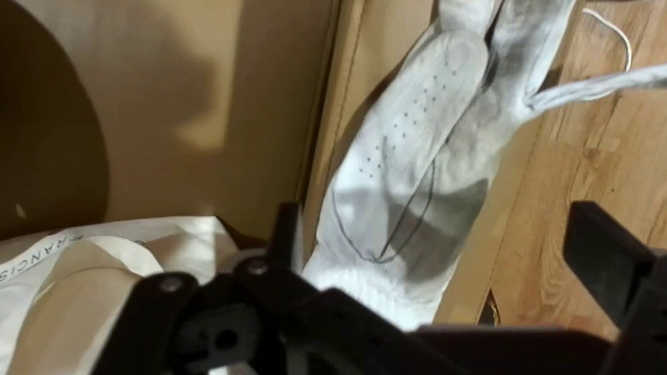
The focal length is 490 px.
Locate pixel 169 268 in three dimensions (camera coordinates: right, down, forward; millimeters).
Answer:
(-147, 72, 444)

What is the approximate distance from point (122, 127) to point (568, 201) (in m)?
0.774

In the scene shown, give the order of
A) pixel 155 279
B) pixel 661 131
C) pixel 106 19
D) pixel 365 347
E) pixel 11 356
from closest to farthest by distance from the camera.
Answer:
1. pixel 365 347
2. pixel 155 279
3. pixel 11 356
4. pixel 106 19
5. pixel 661 131

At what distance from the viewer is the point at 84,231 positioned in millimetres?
451

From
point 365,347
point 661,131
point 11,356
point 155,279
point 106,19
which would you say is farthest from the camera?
point 661,131

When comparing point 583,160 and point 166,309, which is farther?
point 583,160

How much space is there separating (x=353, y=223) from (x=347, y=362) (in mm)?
157

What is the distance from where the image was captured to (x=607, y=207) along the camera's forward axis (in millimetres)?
901

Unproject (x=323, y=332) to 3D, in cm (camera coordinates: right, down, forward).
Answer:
(-0.2, 2.6, 8.7)

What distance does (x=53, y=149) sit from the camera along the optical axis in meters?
0.471

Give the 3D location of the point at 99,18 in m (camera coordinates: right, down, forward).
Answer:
(-0.209, -0.151, 0.438)

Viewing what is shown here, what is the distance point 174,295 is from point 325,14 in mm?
391

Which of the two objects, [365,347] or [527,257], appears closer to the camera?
[365,347]

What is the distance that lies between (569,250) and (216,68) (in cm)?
37.5

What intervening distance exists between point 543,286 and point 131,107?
829 mm

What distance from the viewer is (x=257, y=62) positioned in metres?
0.458

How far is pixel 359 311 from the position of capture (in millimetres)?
93

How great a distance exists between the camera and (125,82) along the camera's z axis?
45.4cm

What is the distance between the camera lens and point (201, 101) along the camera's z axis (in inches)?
18.33

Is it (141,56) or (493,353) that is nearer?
(493,353)

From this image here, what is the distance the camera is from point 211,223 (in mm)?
501

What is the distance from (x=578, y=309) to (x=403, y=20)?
0.940 metres

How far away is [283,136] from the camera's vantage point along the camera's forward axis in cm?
49.1
